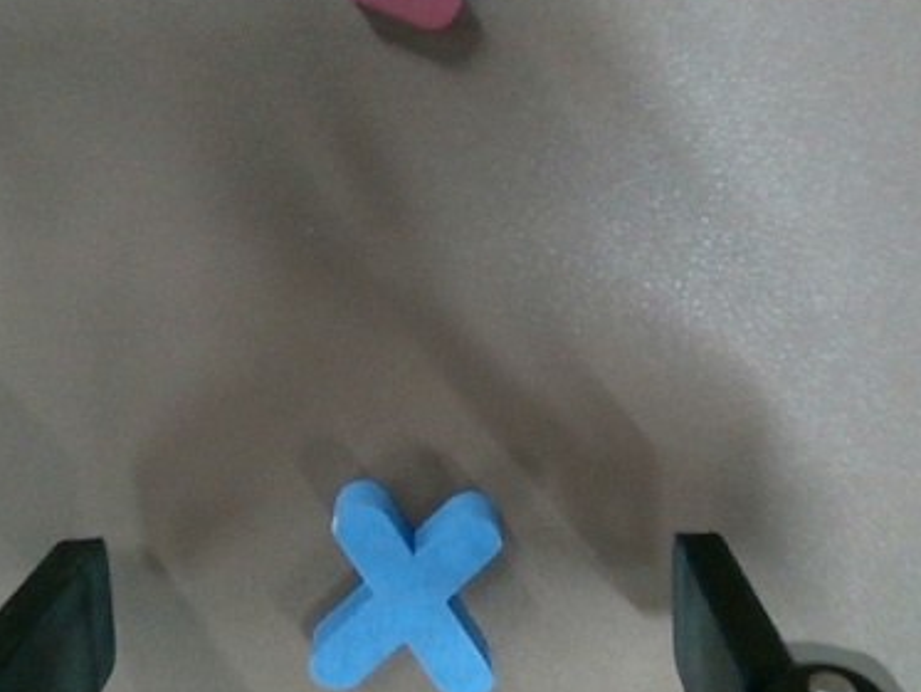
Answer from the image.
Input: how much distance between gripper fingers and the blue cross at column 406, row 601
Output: 21 millimetres
